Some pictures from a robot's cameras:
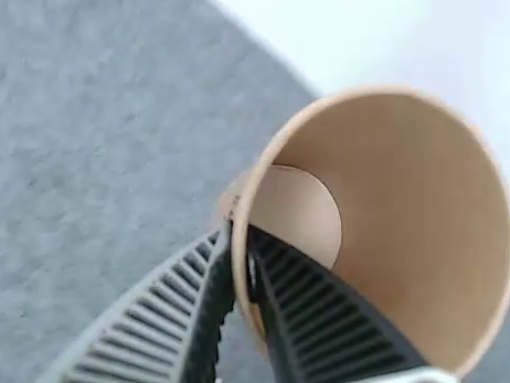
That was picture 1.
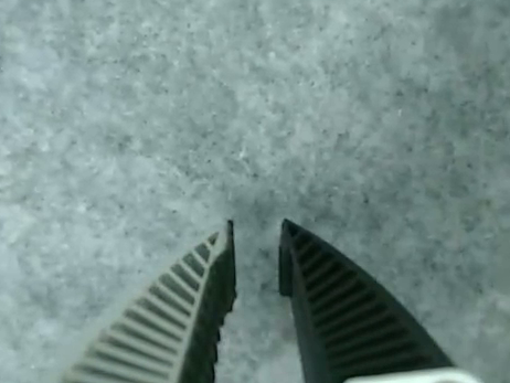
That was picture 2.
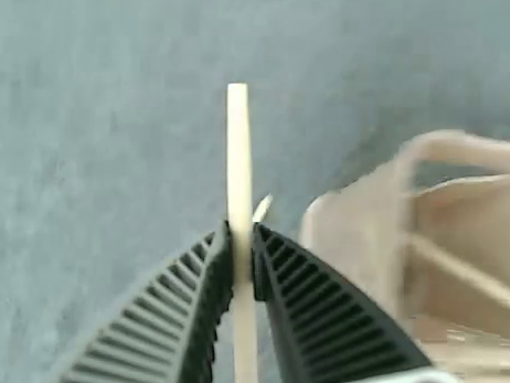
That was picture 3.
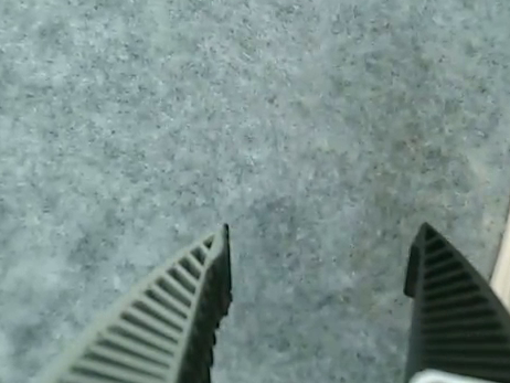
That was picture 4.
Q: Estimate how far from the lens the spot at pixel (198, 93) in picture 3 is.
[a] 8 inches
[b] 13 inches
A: b
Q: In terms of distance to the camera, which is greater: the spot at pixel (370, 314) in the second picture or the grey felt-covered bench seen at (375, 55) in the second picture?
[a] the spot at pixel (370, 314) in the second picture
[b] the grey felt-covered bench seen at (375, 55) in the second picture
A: b
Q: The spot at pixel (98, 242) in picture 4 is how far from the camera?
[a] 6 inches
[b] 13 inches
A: a
